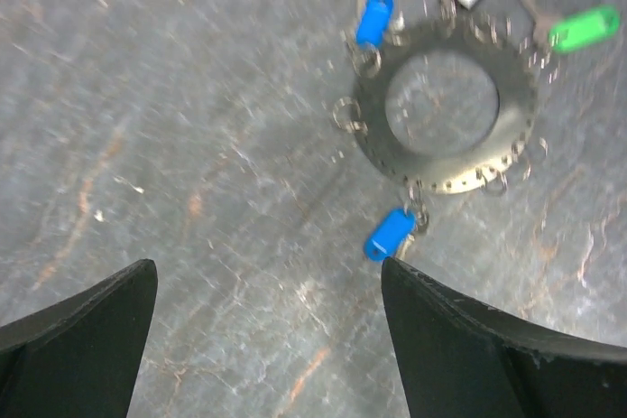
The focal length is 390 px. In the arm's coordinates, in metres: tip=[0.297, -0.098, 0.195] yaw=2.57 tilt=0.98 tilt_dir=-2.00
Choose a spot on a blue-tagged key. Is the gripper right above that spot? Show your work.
Blue-tagged key: pixel (386, 238)
Going straight down, the gripper lands at: (314, 257)
Error right in the image ≈ 0.058 m
Error up in the image ≈ 0.015 m
Image right, in the arm's axes = (cos(yaw), sin(yaw)) = (cos(2.57), sin(2.57)) = (-0.841, 0.541)
Image up, in the arm's axes = (-sin(yaw), cos(yaw)) = (-0.541, -0.841)
Move = error right × image right + error up × image up = 0.058 × (-0.841, 0.541) + 0.015 × (-0.541, -0.841) = (-0.057, 0.019) m
New position = tip + move = (0.297, -0.098) + (-0.057, 0.019) = (0.240, -0.079) m
Distance to move = √((-0.057)² + 0.019²) = 0.060 m
Lined up (within 0.02 m)? 0.060 ≥ 0.02, so no
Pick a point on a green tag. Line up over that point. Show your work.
Green tag: pixel (588, 27)
Going straight down, the gripper lands at: (314, 257)
Error right in the image ≈ 0.209 m
Error up in the image ≈ 0.171 m
Image right, in the arm's axes = (cos(yaw), sin(yaw)) = (cos(2.57), sin(2.57)) = (-0.841, 0.541)
Image up, in the arm's axes = (-sin(yaw), cos(yaw)) = (-0.541, -0.841)
Move = error right × image right + error up × image up = 0.209 × (-0.841, 0.541) + 0.171 × (-0.541, -0.841) = (-0.268, -0.031) m
New position = tip + move = (0.297, -0.098) + (-0.268, -0.031) = (0.029, -0.129) m
Distance to move = √((-0.268)² + (-0.031)²) = 0.270 m
Lined up to begin with (within 0.02 m)? 0.270 ≥ 0.02, so no
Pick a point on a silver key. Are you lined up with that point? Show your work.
Silver key: pixel (546, 20)
Going straight down, the gripper lands at: (314, 257)
Error right in the image ≈ 0.183 m
Error up in the image ≈ 0.182 m
Image right, in the arm's axes = (cos(yaw), sin(yaw)) = (cos(2.57), sin(2.57)) = (-0.841, 0.541)
Image up, in the arm's axes = (-sin(yaw), cos(yaw)) = (-0.541, -0.841)
Move = error right × image right + error up × image up = 0.183 × (-0.841, 0.541) + 0.182 × (-0.541, -0.841) = (-0.252, -0.054) m
New position = tip + move = (0.297, -0.098) + (-0.252, -0.054) = (0.045, -0.152) m
Distance to move = √((-0.252)² + (-0.054)²) = 0.258 m
Lined up (within 0.02 m)? 0.258 ≥ 0.02, so no
